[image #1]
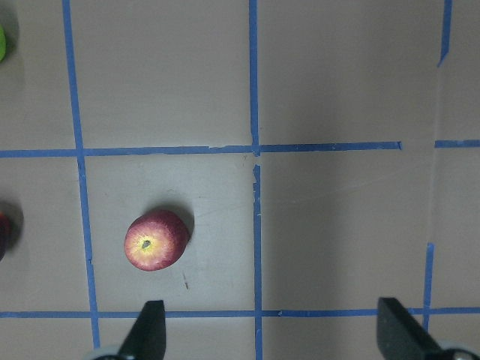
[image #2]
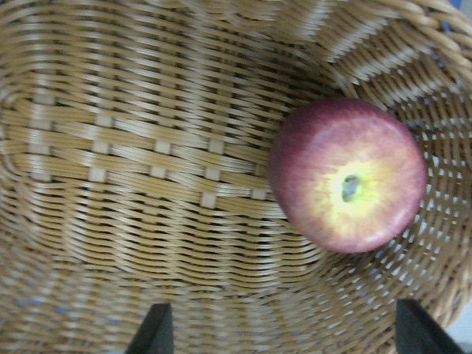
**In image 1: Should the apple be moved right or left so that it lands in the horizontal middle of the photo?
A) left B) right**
B

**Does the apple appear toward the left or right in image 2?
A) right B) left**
A

